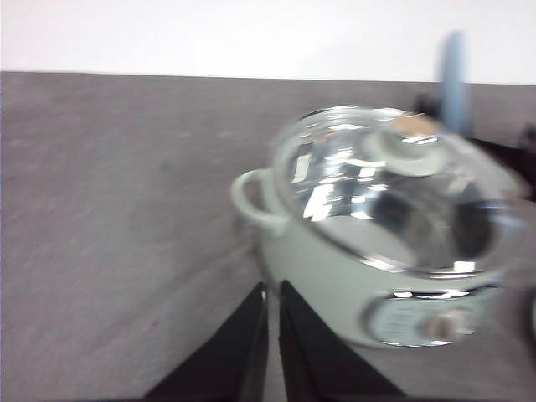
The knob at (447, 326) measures 1.6 inches across.
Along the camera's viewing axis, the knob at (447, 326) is 12.1 inches out.
